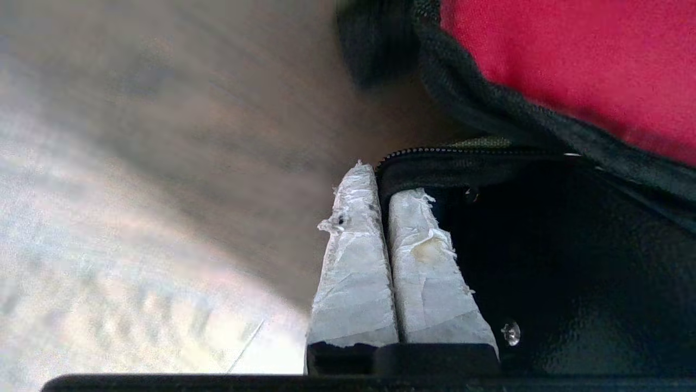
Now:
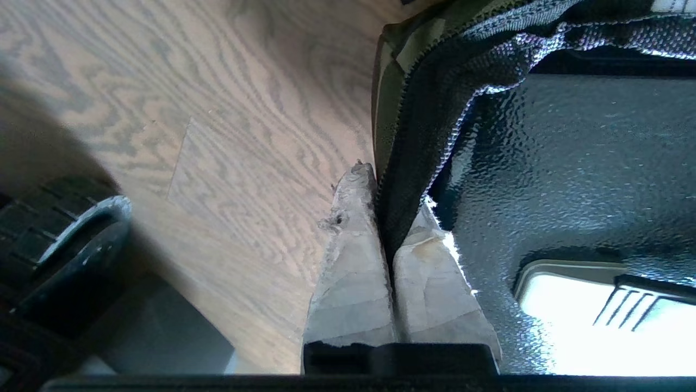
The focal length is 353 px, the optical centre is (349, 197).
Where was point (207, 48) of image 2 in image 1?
out of view
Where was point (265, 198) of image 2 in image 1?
out of view
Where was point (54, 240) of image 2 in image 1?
out of view
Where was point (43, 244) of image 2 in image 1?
out of view
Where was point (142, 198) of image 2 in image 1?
out of view
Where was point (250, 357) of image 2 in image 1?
out of view
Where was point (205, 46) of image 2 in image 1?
out of view
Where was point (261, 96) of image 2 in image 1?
out of view
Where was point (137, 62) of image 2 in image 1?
out of view
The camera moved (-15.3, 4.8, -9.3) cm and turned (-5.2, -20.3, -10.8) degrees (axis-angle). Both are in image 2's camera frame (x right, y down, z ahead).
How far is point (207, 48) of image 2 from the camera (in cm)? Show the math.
In image 1: out of view, so can't triangulate
Estimated depth ≈ 30.7 cm
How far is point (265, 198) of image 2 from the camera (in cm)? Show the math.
In image 1: out of view, so can't triangulate
Estimated depth ≈ 38.6 cm
